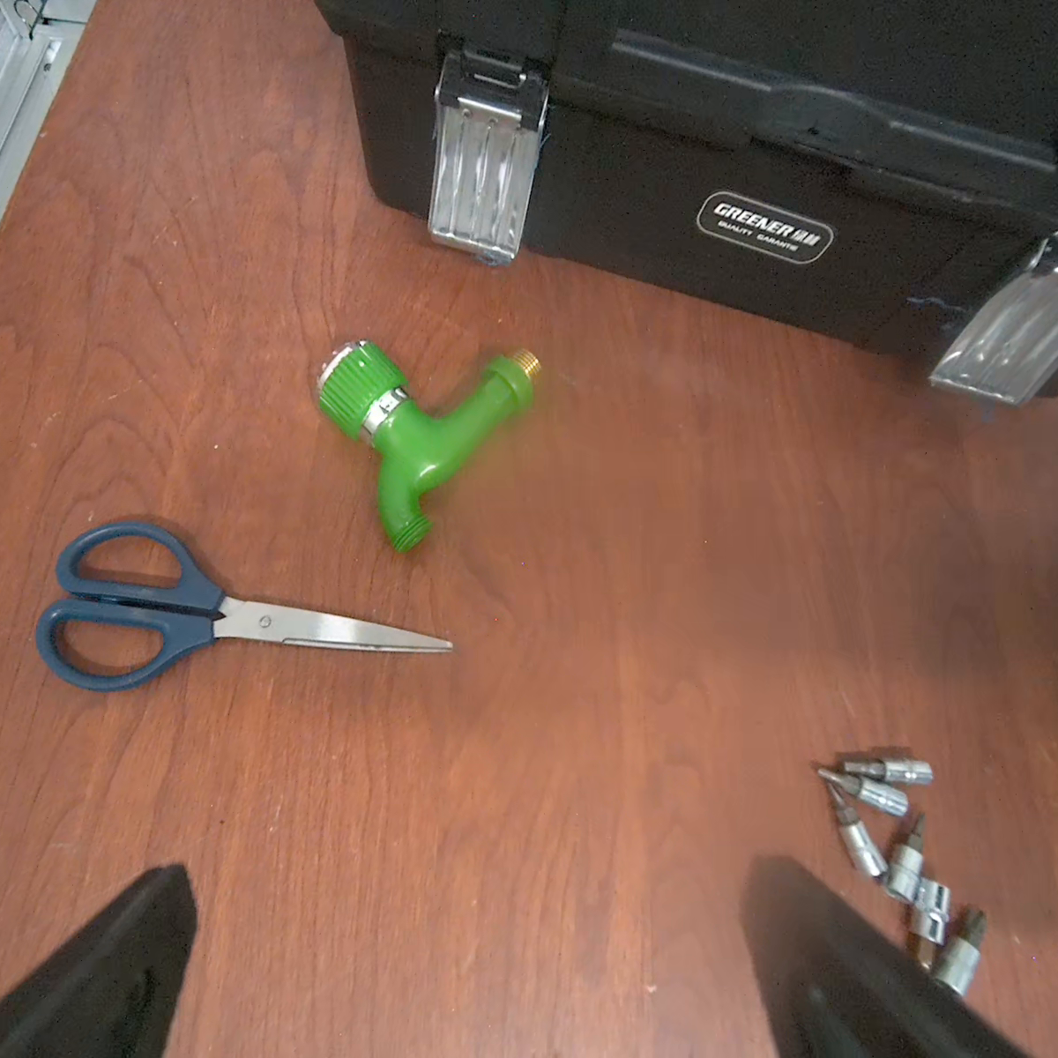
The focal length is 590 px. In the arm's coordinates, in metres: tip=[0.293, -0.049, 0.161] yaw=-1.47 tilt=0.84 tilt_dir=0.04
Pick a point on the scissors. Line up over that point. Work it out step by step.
Scissors: pixel (189, 622)
Where the gripper would land: (448, 829)
Offset right in the image: about -0.108 m
Offset up in the image: about 0.073 m
Image right, in the arm's axes = (cos(yaw), sin(yaw)) = (cos(-1.47), sin(-1.47)) = (0.101, -0.995)
Image up, in the arm's axes = (-sin(yaw), cos(yaw)) = (0.995, 0.101)
Move = offset right * image right + offset up * image up = -0.108 * (0.101, -0.995) + 0.073 * (0.995, 0.101) = (0.062, 0.115) m
Goal = tip + move = (0.293, -0.049) + (0.062, 0.115) = (0.355, 0.066) m
Distance to move = sqrt(0.062^2 + 0.115^2) = 0.131 m
Already lined up (within 0.02 m)? 0.131 >= 0.02, so no
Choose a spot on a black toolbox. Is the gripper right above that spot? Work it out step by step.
Black toolbox: pixel (787, 137)
Where the gripper would land: (448, 829)
Offset right in the image: about 0.124 m
Offset up in the image: about 0.232 m
Image right, in the arm's axes = (cos(yaw), sin(yaw)) = (cos(-1.47), sin(-1.47)) = (0.101, -0.995)
Image up, in the arm's axes = (-sin(yaw), cos(yaw)) = (0.995, 0.101)
Move = offset right * image right + offset up * image up = 0.124 * (0.101, -0.995) + 0.232 * (0.995, 0.101) = (0.243, -0.100) m
Goal = tip + move = (0.293, -0.049) + (0.243, -0.100) = (0.536, -0.149) m
Distance to move = sqrt(0.243^2 + (-0.100)^2) = 0.263 m
Lined up (within 0.02 m)? 0.263 >= 0.02, so no
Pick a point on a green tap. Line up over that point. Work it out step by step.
Green tap: pixel (419, 430)
Where the gripper would land: (448, 829)
Offset right in the image: about -0.017 m
Offset up in the image: about 0.151 m
Image right, in the arm's axes = (cos(yaw), sin(yaw)) = (cos(-1.47), sin(-1.47)) = (0.101, -0.995)
Image up, in the arm's axes = (-sin(yaw), cos(yaw)) = (0.995, 0.101)
Move = offset right * image right + offset up * image up = -0.017 * (0.101, -0.995) + 0.151 * (0.995, 0.101) = (0.149, 0.032) m
Goal = tip + move = (0.293, -0.049) + (0.149, 0.032) = (0.442, -0.017) m
Distance to move = sqrt(0.149^2 + 0.032^2) = 0.152 m
Already lined up (within 0.02 m)? 0.152 >= 0.02, so no
